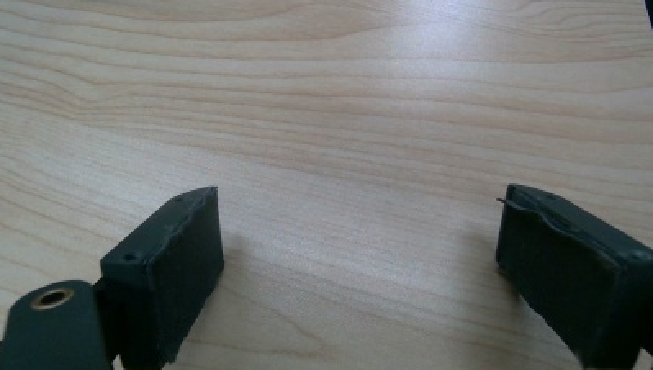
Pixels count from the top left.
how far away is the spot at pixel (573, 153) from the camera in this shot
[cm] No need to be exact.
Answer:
about 12cm
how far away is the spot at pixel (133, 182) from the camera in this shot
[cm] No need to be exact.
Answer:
about 12cm
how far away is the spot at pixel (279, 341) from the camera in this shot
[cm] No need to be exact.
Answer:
about 9cm
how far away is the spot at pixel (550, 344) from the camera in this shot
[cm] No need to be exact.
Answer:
about 9cm
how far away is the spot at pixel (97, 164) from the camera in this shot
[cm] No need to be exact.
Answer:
about 12cm
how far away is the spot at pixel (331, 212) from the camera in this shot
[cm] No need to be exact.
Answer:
about 11cm
